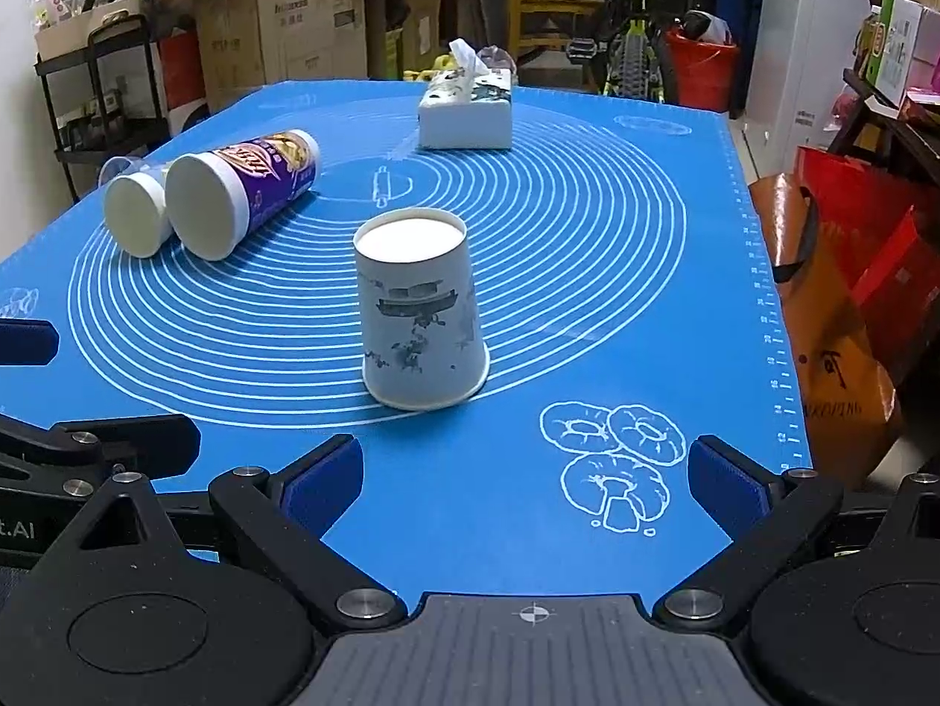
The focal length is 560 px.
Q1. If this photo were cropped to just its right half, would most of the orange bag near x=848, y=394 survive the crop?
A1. yes

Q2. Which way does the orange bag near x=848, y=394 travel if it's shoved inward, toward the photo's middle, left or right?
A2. left

